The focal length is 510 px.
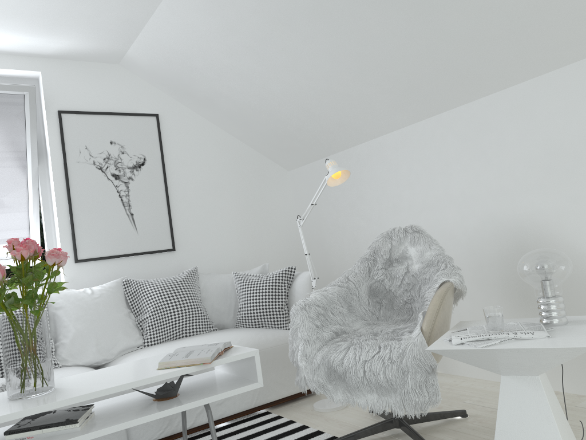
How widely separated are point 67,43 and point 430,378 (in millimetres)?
3052

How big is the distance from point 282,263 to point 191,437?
75.6 inches

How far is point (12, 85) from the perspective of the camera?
3293 millimetres

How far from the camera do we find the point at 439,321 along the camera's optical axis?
2.08m

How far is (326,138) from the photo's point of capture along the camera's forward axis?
384cm

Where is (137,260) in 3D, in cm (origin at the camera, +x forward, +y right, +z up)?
(373, -114, -30)

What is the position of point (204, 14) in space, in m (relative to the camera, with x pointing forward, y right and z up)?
(3.00, -0.53, 1.22)

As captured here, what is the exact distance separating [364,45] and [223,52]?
0.98 metres

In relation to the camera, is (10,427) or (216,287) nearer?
(10,427)

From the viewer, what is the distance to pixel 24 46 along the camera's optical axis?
131 inches

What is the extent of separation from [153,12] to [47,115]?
1077mm

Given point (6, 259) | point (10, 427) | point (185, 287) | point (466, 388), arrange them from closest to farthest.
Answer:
point (10, 427) → point (466, 388) → point (185, 287) → point (6, 259)

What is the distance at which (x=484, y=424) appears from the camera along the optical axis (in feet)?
7.70

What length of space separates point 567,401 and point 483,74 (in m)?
1.71

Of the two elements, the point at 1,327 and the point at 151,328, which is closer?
the point at 1,327

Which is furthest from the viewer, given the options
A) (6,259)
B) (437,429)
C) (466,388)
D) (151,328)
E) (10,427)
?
(6,259)

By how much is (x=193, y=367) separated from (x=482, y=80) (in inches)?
82.3

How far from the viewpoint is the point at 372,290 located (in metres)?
2.69

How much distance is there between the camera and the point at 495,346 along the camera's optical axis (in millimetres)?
1650

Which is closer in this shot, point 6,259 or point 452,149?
point 452,149

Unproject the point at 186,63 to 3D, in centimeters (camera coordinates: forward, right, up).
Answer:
(353, -74, 109)

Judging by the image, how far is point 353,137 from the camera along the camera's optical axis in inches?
145

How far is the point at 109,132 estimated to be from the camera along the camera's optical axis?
12.2ft
